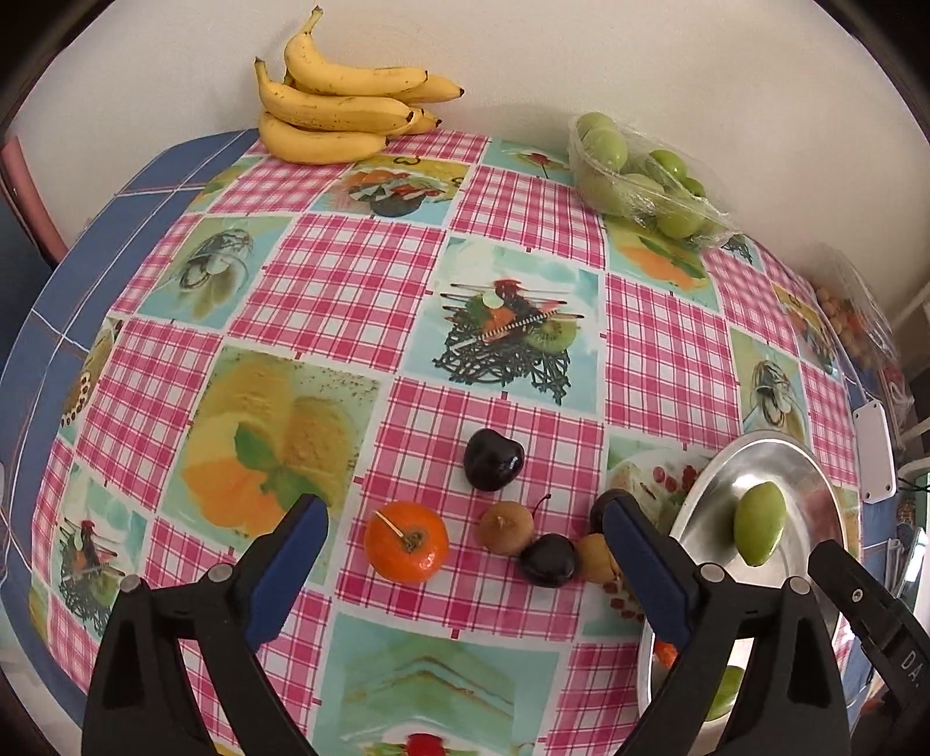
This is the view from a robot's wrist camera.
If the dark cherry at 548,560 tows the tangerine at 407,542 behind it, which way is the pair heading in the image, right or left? right
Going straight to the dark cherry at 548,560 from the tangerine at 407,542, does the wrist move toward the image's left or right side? right
